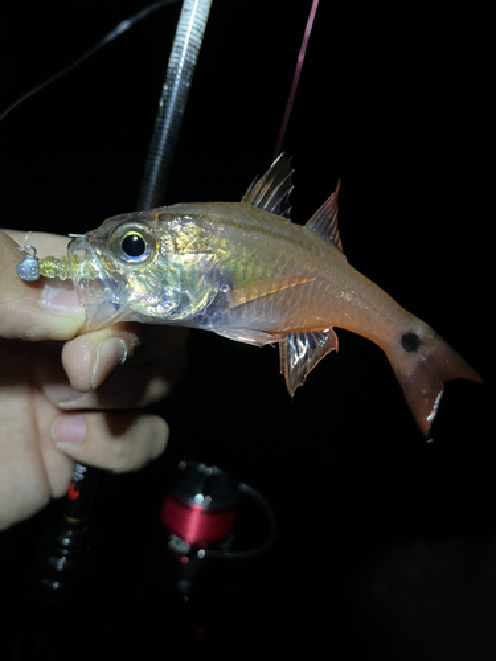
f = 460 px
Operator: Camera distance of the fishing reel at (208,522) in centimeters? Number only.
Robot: 22.8
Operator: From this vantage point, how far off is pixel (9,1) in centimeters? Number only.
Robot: 24.4
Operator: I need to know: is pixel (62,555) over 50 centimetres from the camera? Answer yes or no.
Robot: no
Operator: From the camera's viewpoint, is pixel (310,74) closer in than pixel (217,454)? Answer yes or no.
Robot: yes
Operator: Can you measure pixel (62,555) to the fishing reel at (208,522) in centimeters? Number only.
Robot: 7.0
